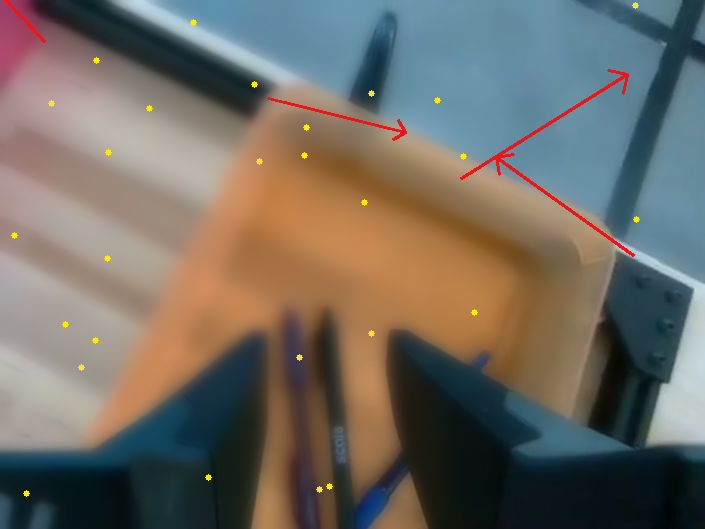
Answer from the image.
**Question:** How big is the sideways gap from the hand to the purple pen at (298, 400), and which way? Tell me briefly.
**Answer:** That's 0.5cm to the left.

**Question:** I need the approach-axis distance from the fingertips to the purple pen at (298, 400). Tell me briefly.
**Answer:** 12.2cm.

